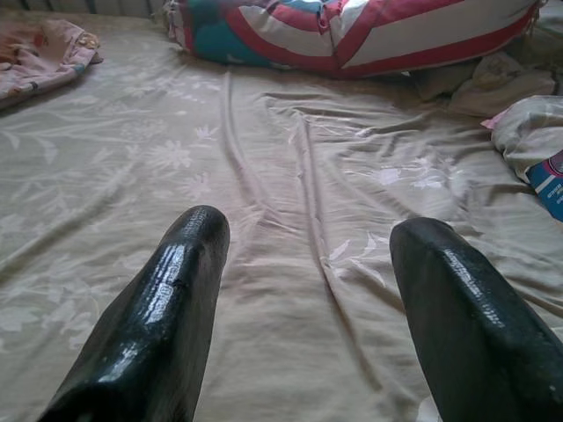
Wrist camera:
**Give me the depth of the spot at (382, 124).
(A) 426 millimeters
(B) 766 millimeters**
B

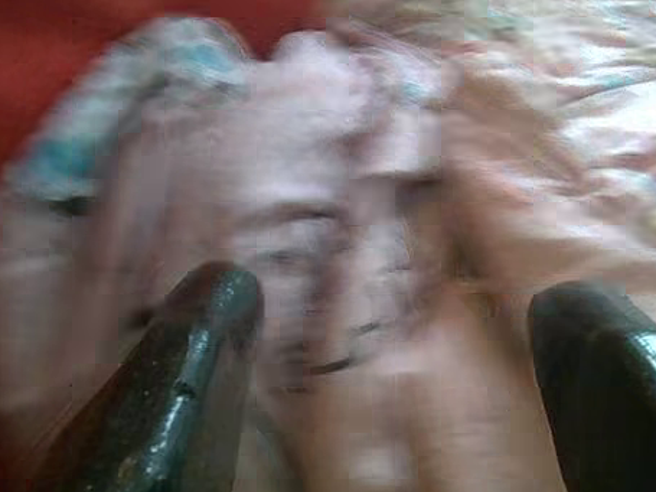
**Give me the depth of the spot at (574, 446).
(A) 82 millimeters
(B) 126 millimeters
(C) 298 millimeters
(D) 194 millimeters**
A

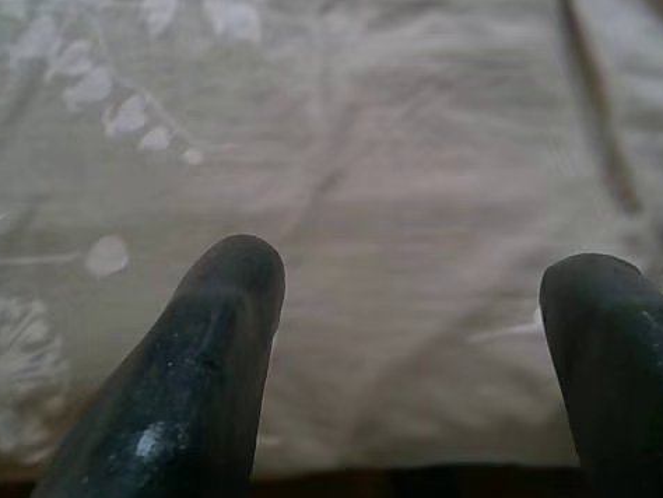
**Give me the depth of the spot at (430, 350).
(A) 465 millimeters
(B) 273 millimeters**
B

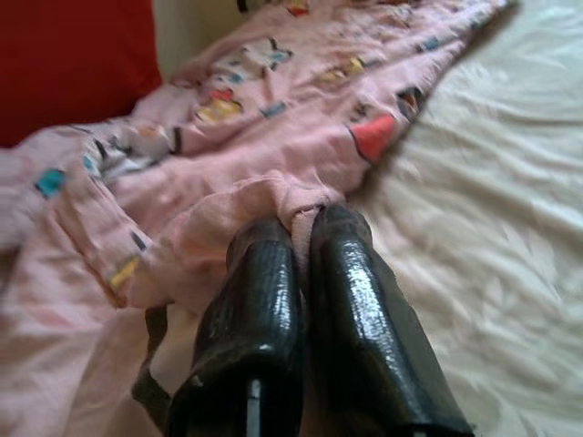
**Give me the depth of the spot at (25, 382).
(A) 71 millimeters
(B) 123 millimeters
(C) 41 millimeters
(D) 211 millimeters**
D

